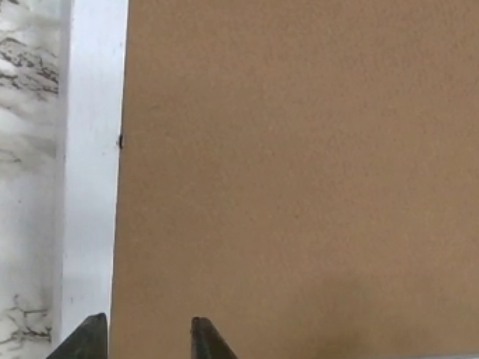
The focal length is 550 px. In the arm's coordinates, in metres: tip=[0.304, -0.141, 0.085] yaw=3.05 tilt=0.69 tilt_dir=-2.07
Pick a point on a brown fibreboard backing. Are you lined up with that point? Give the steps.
Brown fibreboard backing: at (369, 161)
Spot straight below the gripper: (111, 281)
Offset right in the picture ≈ 0.106 m
Offset up in the picture ≈ 0.040 m
Picture right, in the arm's axes = (cos(yaw), sin(yaw)) = (cos(3.05), sin(3.05)) = (-0.996, 0.091)
Picture up, in the arm's axes = (-sin(yaw), cos(yaw)) = (-0.091, -0.996)
Move = offset right × picture right + offset up × picture up = 0.106 × (-0.996, 0.091) + 0.040 × (-0.091, -0.996) = (-0.109, -0.030) m
Target = tip + move = (0.304, -0.141) + (-0.109, -0.030) = (0.195, -0.171) m
Length of the move = √((-0.109)² + (-0.030)²) = 0.113 m
Lined up (within 0.02 m)? 0.113 ≥ 0.02, so no
